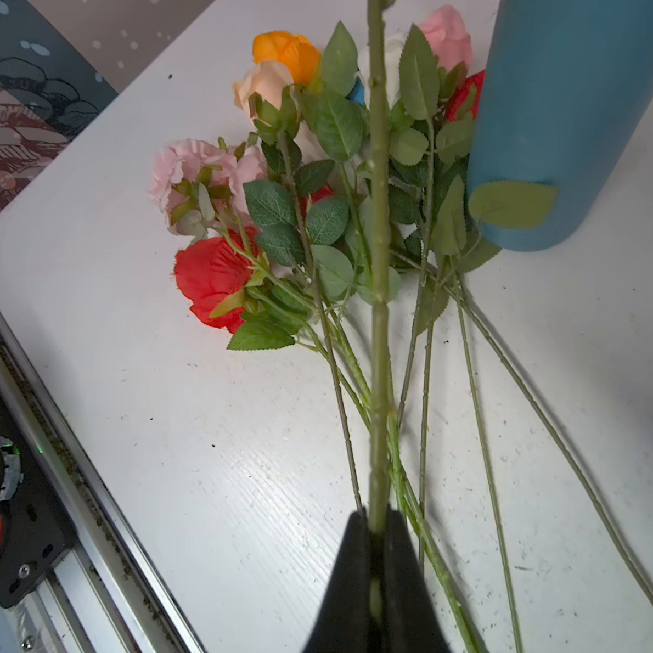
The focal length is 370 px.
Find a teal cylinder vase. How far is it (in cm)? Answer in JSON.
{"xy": [581, 57], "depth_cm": 15.2}
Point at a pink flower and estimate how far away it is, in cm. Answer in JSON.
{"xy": [445, 27], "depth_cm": 28.5}
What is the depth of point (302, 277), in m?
0.299
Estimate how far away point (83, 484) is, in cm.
33.1
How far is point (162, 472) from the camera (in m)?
0.316
